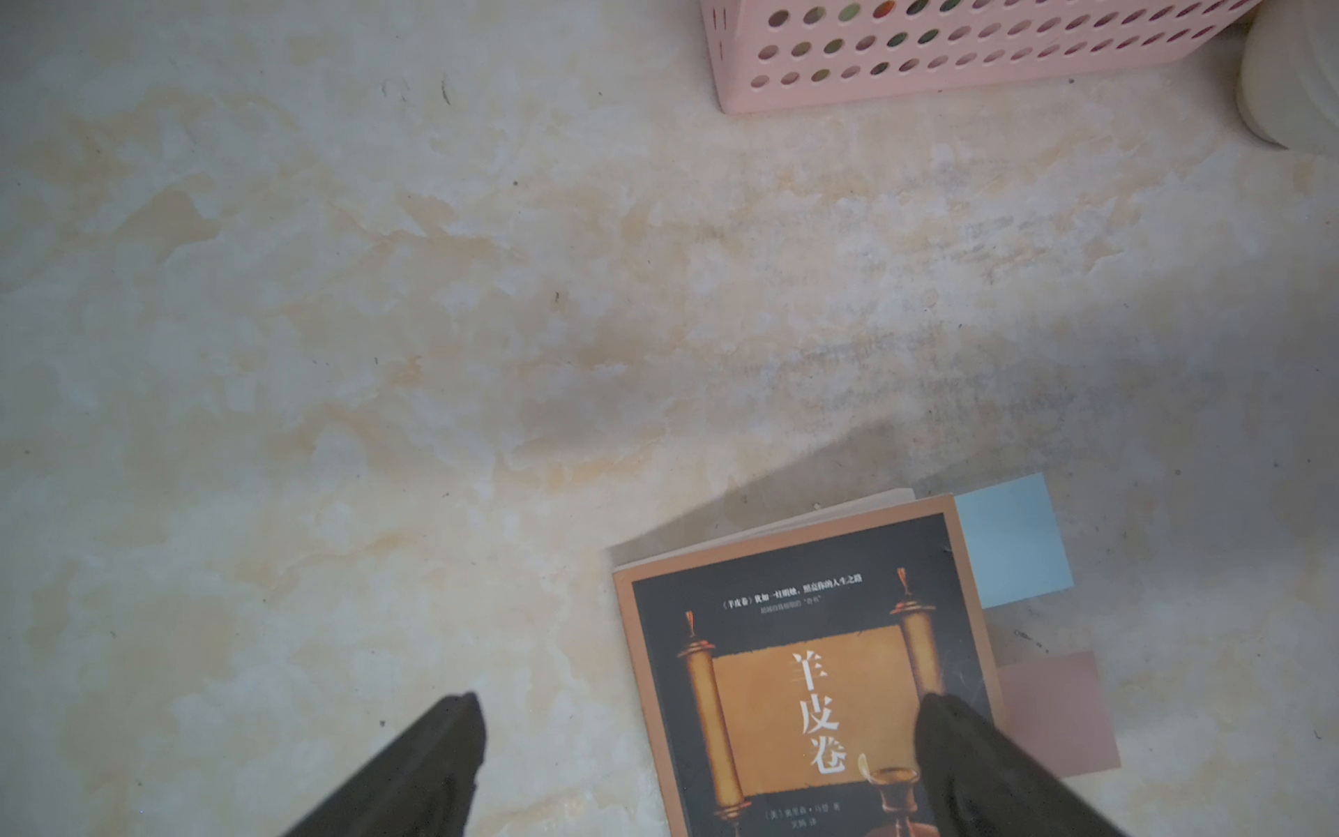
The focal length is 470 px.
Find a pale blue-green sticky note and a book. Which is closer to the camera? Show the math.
Pale blue-green sticky note: pixel (1020, 565), depth ≈ 22.0 cm
Book: pixel (797, 626), depth ≈ 18.5 cm
Depths: 18.5 < 22.0
Closer to the camera: book
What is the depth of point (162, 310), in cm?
20.7
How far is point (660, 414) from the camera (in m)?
0.22
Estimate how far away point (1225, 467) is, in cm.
24.5
